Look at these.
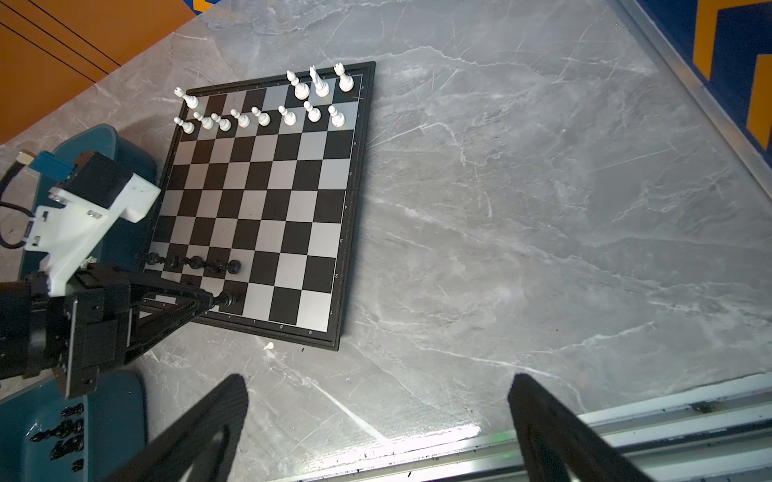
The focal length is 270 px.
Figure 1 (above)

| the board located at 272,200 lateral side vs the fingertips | Left. |
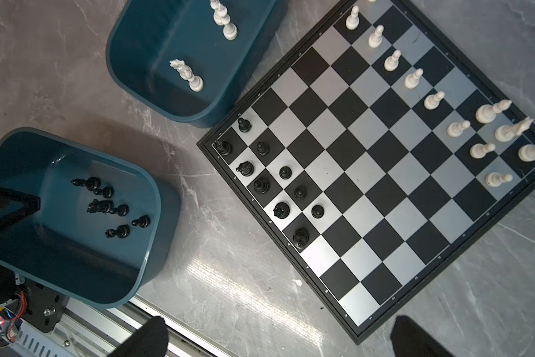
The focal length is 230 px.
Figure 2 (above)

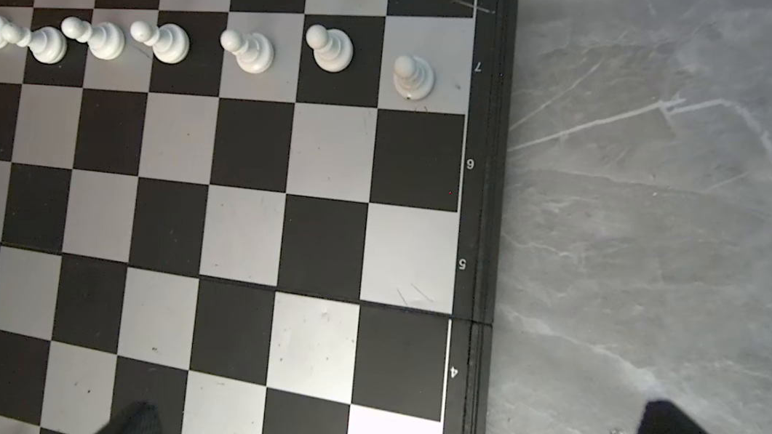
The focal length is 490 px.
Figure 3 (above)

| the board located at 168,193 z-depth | 214 mm. |
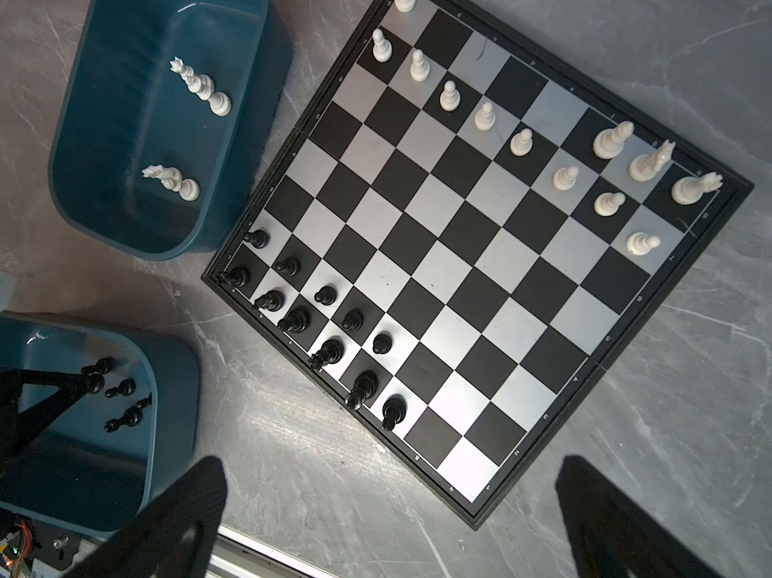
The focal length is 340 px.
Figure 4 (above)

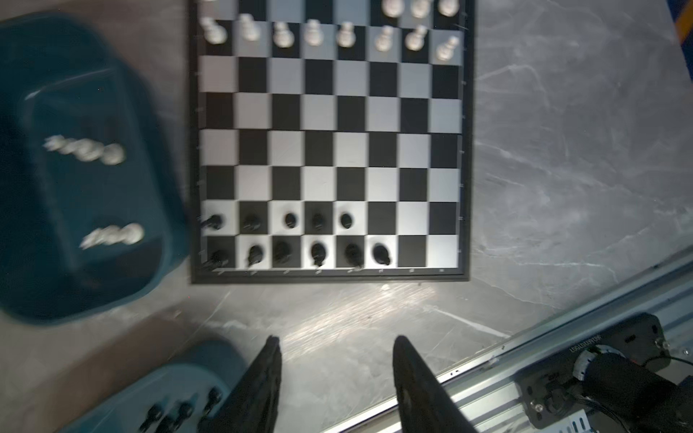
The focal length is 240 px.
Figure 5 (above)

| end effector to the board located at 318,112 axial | 223 mm. |
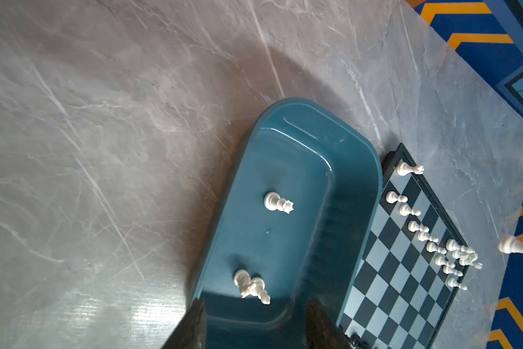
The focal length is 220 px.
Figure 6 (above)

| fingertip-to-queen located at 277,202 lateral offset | Right: 25 mm. |
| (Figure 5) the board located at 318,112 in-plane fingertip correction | Left: 17 mm, up: 60 mm. |
